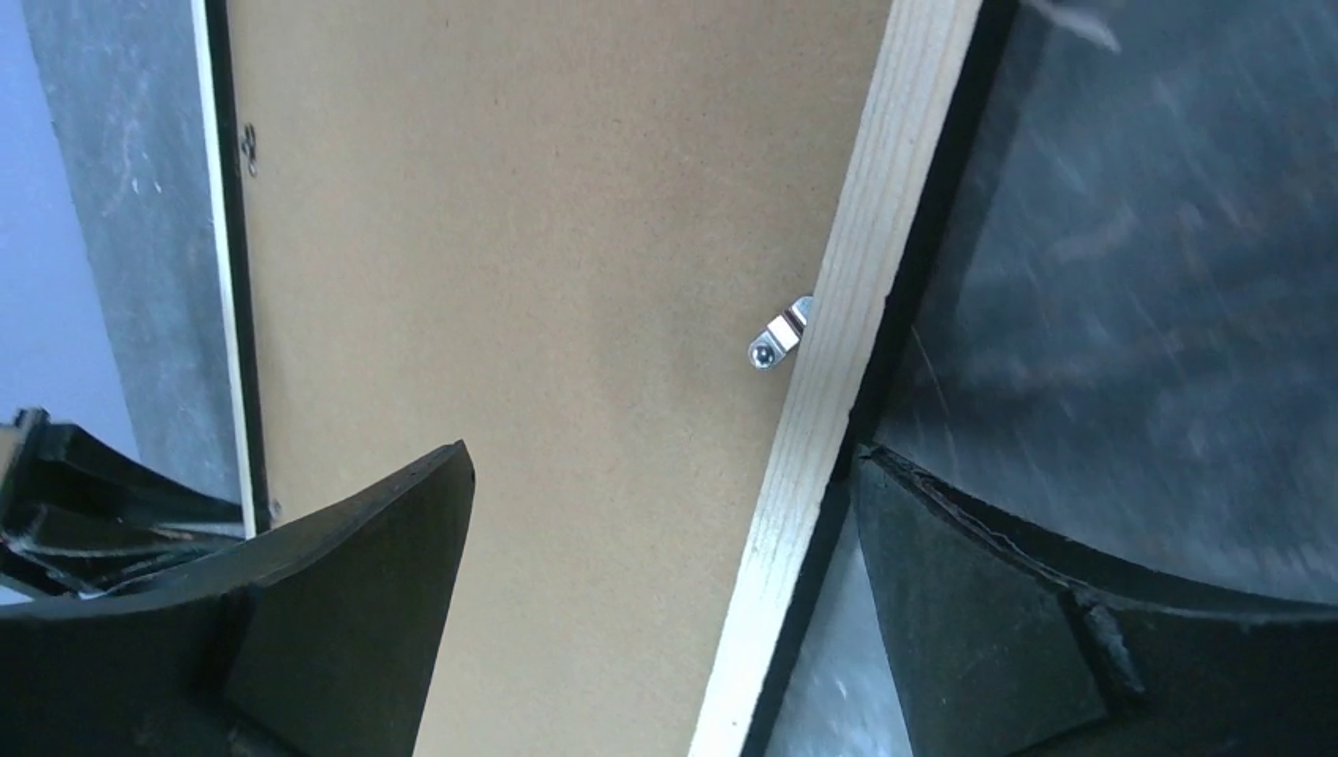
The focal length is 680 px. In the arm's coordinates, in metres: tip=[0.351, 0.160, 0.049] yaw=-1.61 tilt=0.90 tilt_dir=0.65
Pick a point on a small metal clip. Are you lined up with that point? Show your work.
Small metal clip: at (778, 339)
Spot straight below the gripper: (747, 420)
Error right in the image ≈ 0.009 m
Error up in the image ≈ 0.022 m
Image right, in the arm's axes = (cos(yaw), sin(yaw)) = (cos(-1.61), sin(-1.61)) = (-0.039, -0.999)
Image up, in the arm's axes = (-sin(yaw), cos(yaw)) = (0.999, -0.039)
Move = error right × image right + error up × image up = 0.009 × (-0.039, -0.999) + 0.022 × (0.999, -0.039) = (0.022, -0.010) m
New position = tip + move = (0.351, 0.160) + (0.022, -0.010) = (0.373, 0.150) m
Length of the move = √(0.022² + (-0.010)²) = 0.024 m
Lined up (within 0.02 m)? 0.024 ≥ 0.02, so no
